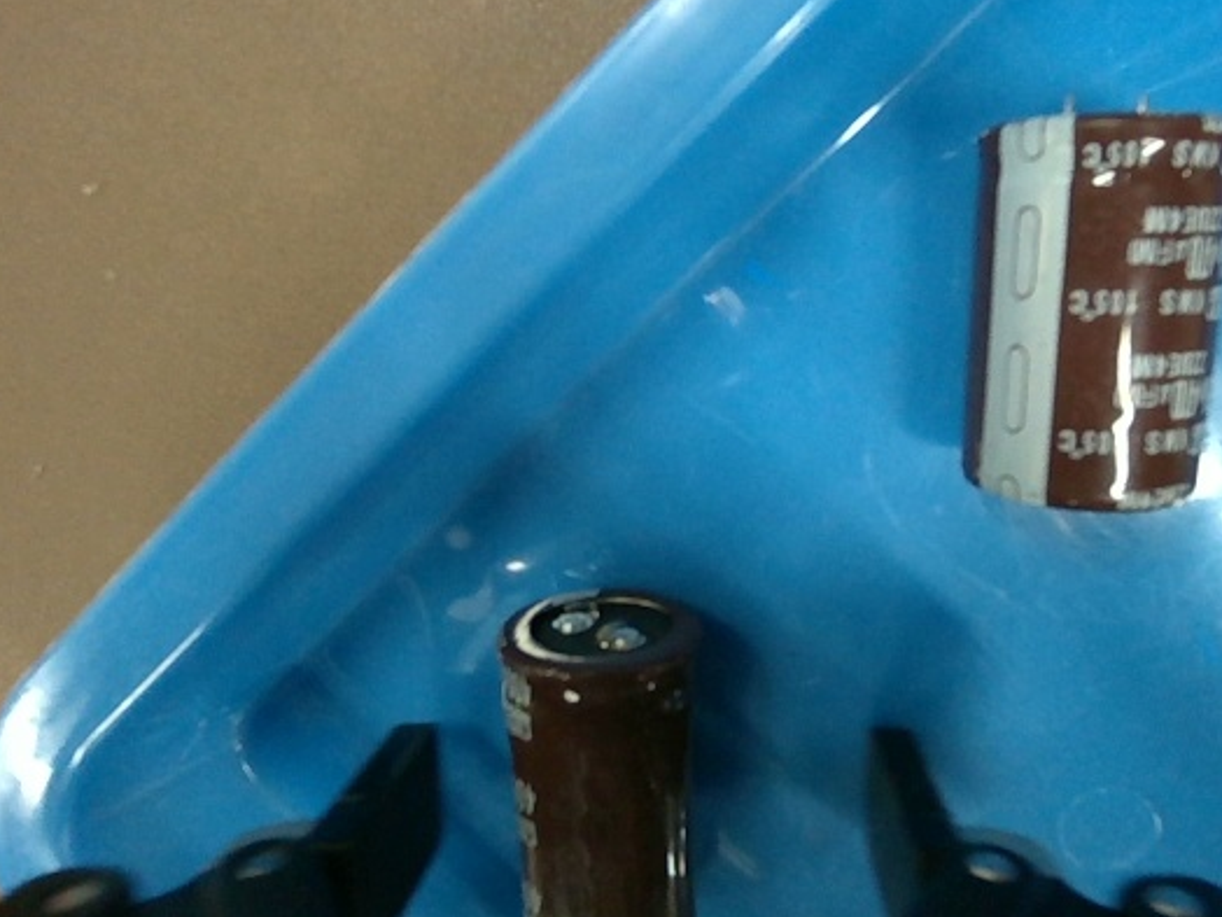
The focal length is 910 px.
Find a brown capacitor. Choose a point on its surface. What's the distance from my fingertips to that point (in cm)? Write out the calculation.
Where the fingertips would meet: at (652, 790), depth ≈ 16.4 cm
Brown capacitor: at (602, 792), depth ≈ 12.3 cm
Ahead = object depth - fingertip depth = 12.3 - 16.4 = -4.1 cm
Right of the fingertips ≈ -0.4 cm
Down from the fingertips ≈ -1.5 cm
Total distance = sqrt(ahead^2 + right^2 + down^2) = sqrt((-4.1)^2 + (-0.4)^2 + (-1.5)^2) = 4.4 cm
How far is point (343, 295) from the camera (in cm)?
14.2
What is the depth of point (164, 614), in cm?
12.1
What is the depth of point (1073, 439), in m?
0.11
